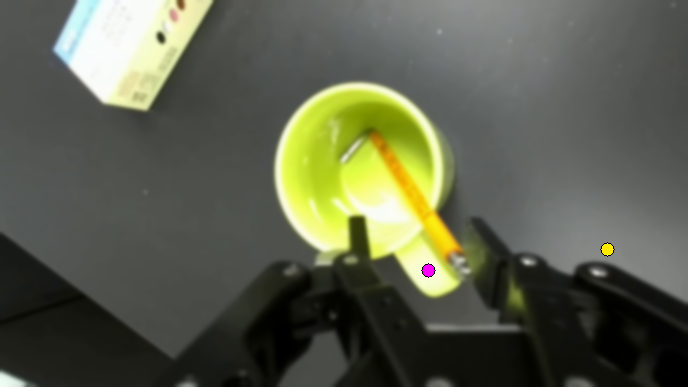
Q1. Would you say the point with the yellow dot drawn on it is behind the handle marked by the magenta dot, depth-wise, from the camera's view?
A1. yes

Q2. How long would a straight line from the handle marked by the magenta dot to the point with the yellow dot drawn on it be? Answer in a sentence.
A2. The vector from the handle marked by the magenta dot to the point with the yellow dot drawn on it has a length of 5.0 inches.

